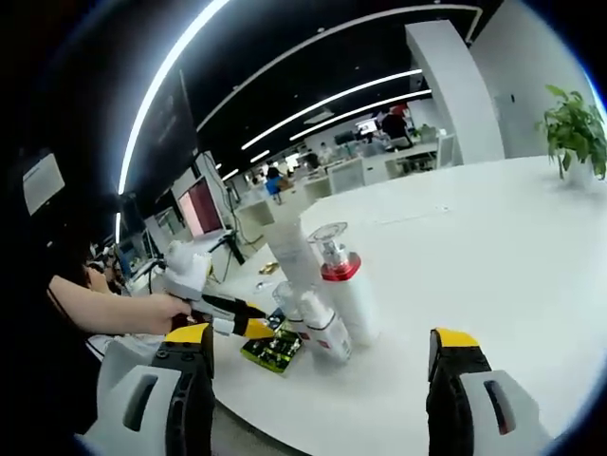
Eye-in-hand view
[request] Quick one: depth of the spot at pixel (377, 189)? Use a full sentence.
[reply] Looking through the camera, the spot at pixel (377, 189) is about 0.99 metres away.
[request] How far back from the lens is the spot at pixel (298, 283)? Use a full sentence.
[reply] Seen from the camera, the spot at pixel (298, 283) lies at a depth of 0.22 metres.
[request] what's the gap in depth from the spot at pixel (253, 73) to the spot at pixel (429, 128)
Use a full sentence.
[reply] The depth gap between the spot at pixel (253, 73) and the farther spot at pixel (429, 128) is 0.54 metres.
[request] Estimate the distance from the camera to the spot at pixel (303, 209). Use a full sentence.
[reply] From the lens, the spot at pixel (303, 209) is about 2.82 metres away.
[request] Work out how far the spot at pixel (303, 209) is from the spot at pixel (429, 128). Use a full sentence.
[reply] Measured point to point, the spot at pixel (303, 209) and the spot at pixel (429, 128) are 2.77 metres apart.
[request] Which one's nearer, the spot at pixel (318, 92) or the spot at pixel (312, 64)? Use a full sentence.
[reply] Looking at the spot at pixel (318, 92) and the spot at pixel (312, 64), the camera sits closer to the spot at pixel (312, 64).
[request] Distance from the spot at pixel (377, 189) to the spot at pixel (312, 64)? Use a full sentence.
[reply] The distance of the spot at pixel (312, 64) from the spot at pixel (377, 189) is about 3.21 metres.
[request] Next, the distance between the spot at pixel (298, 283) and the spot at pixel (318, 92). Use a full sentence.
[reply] Going straight from the spot at pixel (298, 283) to the spot at pixel (318, 92) covers 4.67 metres.
